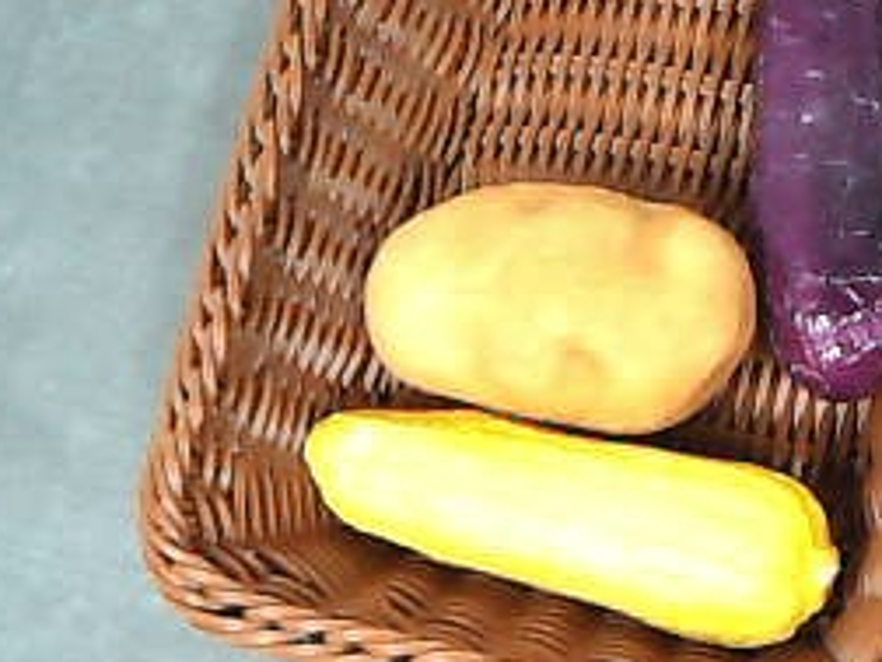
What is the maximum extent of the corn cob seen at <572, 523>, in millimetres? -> 126 millimetres
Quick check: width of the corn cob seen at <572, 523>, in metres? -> 0.037 metres
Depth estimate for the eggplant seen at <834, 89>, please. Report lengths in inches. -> 14.4 inches
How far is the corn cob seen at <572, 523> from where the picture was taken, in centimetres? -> 35.7 centimetres
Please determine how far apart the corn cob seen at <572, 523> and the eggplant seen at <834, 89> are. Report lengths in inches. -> 4.6 inches
